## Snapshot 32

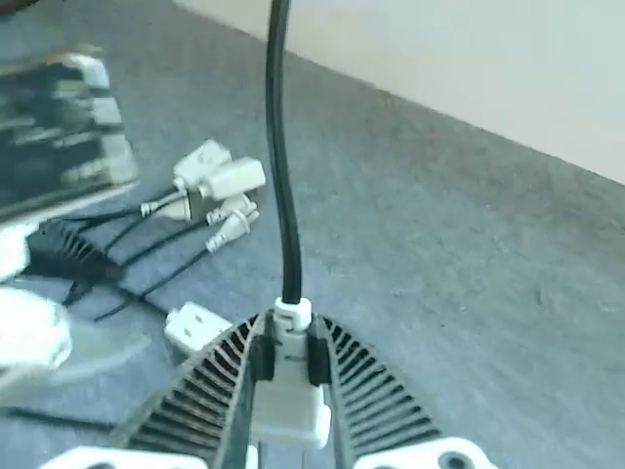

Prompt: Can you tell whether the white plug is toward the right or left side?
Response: left

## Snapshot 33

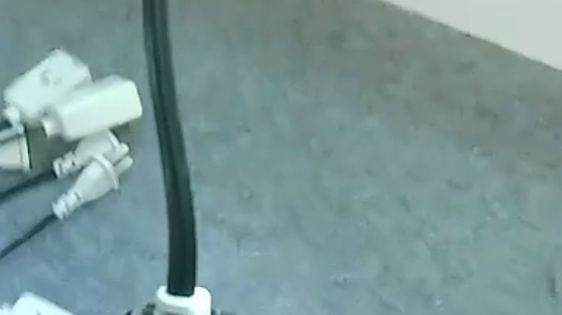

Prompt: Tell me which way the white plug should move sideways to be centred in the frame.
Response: right

